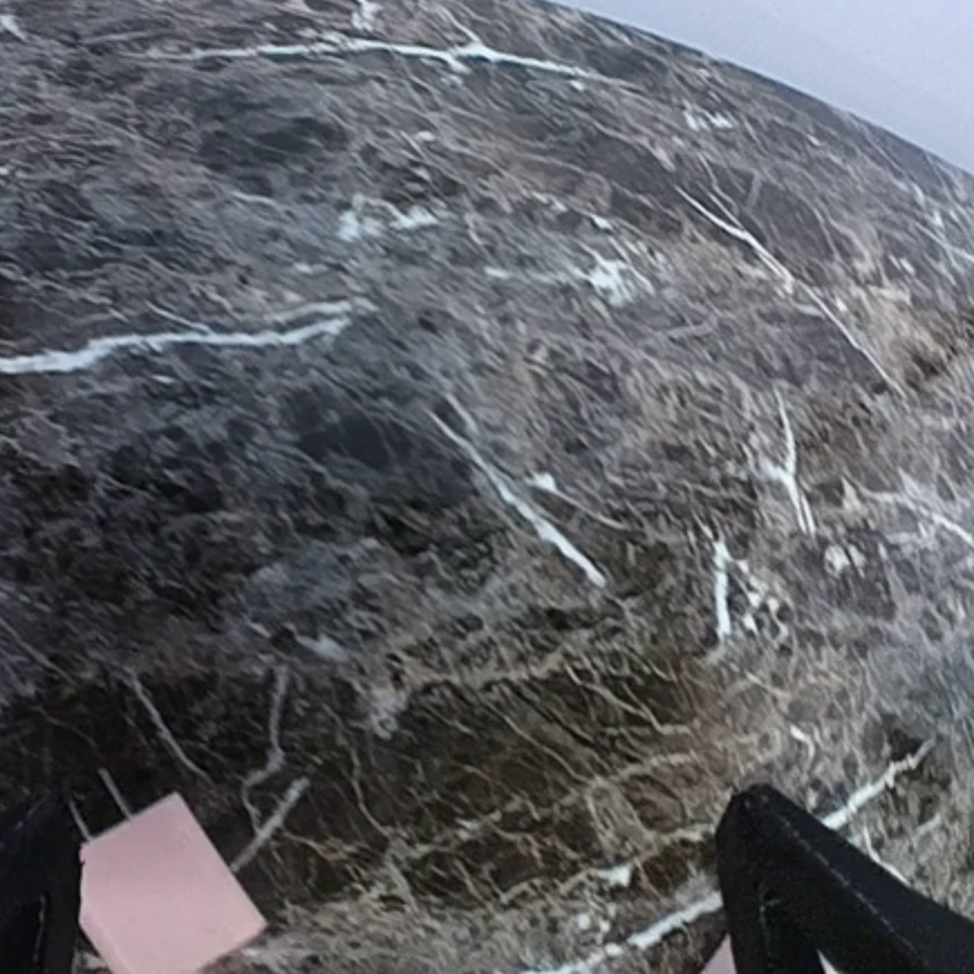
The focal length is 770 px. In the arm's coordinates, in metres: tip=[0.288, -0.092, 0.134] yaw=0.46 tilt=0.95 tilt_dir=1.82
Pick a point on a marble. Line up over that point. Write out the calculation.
Marble: at (413, 419)
Spot straight below the gripper: (287, 834)
Error right in the image ~ 0.039 m
Error up in the image ~ 0.139 m
Image right, in the arm's axes = (cos(yaw), sin(yaw)) = (cos(0.46), sin(0.46)) = (0.896, 0.444)
Image up, in the arm's axes = (-sin(yaw), cos(yaw)) = (-0.444, 0.896)
Move = error right * image right + error up * image up = 0.039 * (0.896, 0.444) + 0.139 * (-0.444, 0.896) = (-0.027, 0.142) m
Target = tip + move = (0.288, -0.092) + (-0.027, 0.142) = (0.261, 0.050) m
Length of the move = sqrt((-0.027)**2 + 0.142**2) = 0.145 m
Already lined up (within 0.02 m)? 0.145 >= 0.02, so no
